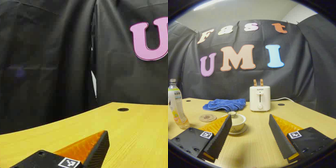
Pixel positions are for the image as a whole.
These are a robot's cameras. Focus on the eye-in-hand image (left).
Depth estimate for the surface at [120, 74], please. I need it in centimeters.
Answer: Approx. 92.2 cm.
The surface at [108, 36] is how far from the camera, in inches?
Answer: Approx. 37.5 in.
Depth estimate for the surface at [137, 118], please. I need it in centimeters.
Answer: Approx. 52.5 cm.
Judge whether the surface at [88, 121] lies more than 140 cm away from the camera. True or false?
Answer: False.
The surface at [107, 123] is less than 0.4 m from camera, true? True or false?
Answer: False.
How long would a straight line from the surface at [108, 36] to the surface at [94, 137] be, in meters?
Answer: Approx. 0.970 m.
